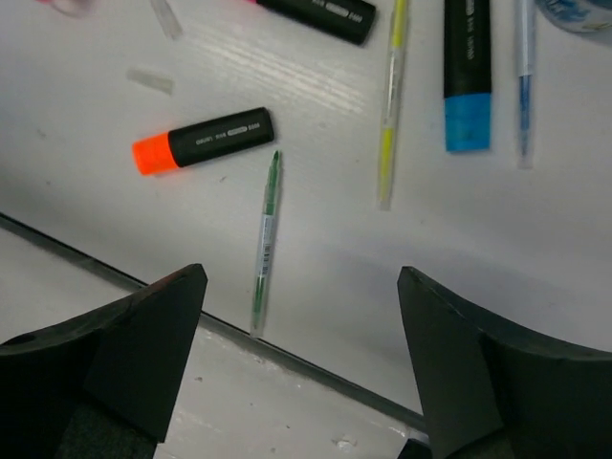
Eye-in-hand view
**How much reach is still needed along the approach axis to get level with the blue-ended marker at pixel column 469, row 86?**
Around 11.9 cm forward.

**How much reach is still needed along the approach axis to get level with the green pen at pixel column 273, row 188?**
Around 11.3 cm forward.

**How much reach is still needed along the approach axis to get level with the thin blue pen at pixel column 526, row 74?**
Around 12.4 cm forward.

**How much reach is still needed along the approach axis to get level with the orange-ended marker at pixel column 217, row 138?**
Around 13.0 cm forward.

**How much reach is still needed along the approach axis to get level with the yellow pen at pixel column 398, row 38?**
Around 15.4 cm forward.

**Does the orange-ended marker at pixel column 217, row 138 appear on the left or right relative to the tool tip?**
Easy: left.

